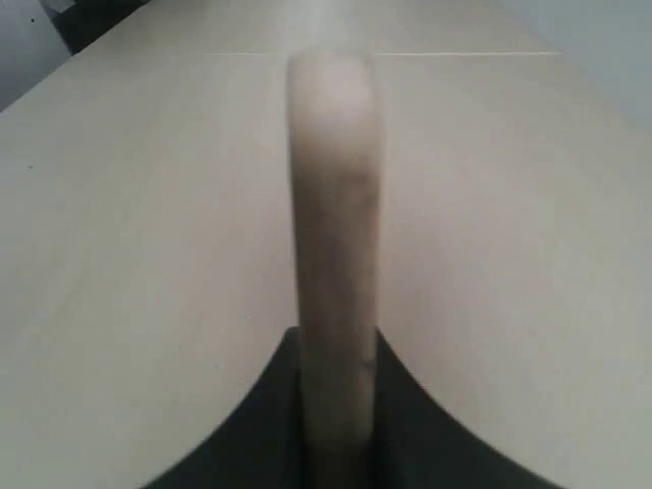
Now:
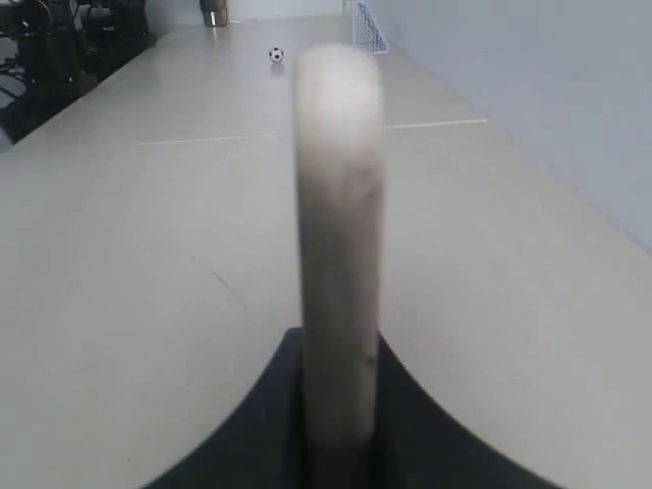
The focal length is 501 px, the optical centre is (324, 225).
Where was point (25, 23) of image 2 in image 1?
out of view
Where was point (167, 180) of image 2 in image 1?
[240, 84]
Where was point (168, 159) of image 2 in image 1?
[238, 64]
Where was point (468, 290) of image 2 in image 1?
[544, 199]
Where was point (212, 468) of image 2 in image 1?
on the gripper
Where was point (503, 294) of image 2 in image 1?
[579, 205]
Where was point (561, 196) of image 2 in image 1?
[636, 122]
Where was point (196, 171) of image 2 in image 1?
[267, 77]
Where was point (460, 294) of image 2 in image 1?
[537, 202]
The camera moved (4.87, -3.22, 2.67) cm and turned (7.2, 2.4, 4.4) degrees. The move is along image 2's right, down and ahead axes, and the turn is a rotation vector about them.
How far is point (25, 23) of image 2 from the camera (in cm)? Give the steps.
Match in image 1: out of view, so can't triangulate
Depth by eye ≈ 92.5 cm
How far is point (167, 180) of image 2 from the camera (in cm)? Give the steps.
Match in image 1: (240, 84)
Lens distortion: small
Corrected for the turn = (240, 84) rotated by (-7.2, -2.4, -4.4) degrees = (213, 156)
Disparity in x = 213 - 167 = 46 px
Pixels from centre = 213 - 324 = -111 px
Depth = (focal length * move right - pixels from centre * move ahead) / disparity = (501 * 4.87 - (-111) * 2.67) / 46 = (2439.87 - (-296.37)) / 46 = 2736.24 / 46 = 59.5 cm
